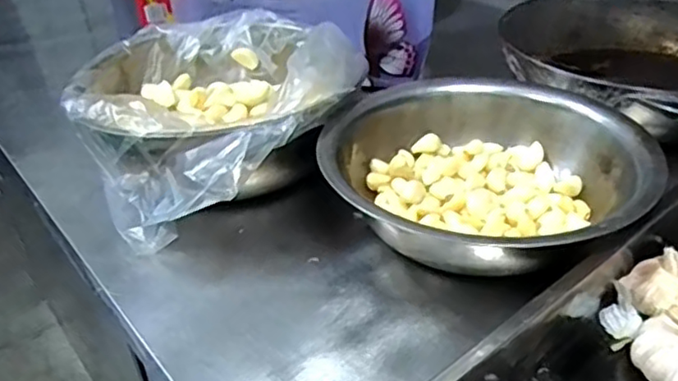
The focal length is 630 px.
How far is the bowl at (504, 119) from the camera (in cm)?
56.2
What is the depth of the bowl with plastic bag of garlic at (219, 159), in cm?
65.5
